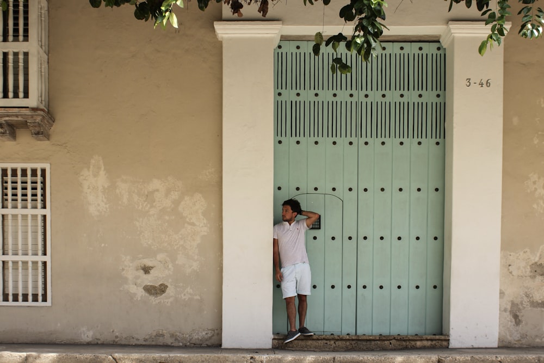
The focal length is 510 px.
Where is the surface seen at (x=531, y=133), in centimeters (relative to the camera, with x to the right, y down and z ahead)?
(283, -52, 555)

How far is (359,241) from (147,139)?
2.65 metres

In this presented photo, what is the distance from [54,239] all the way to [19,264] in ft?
1.52

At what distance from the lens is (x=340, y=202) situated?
5.81 m

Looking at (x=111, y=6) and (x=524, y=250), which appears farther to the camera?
(x=524, y=250)

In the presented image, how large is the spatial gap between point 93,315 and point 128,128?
211 cm

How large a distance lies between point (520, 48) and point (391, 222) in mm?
2368

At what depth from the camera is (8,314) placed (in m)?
5.60

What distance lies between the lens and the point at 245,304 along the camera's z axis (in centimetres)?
551

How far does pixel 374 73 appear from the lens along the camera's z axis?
230 inches

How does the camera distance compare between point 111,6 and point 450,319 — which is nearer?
point 111,6

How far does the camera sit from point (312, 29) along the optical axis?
562cm

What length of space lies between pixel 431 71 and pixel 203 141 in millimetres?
2728

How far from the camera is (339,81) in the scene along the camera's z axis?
582 cm

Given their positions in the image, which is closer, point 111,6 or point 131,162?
point 111,6

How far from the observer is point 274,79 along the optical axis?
582 cm

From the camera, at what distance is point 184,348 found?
548 centimetres

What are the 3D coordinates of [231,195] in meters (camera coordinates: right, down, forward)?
(-0.44, 0.15, 5.50)

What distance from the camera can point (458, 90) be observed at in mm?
5508

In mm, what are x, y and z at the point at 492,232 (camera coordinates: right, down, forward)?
(2375, 546, 5477)

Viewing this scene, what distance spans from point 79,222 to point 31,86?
1.53 m
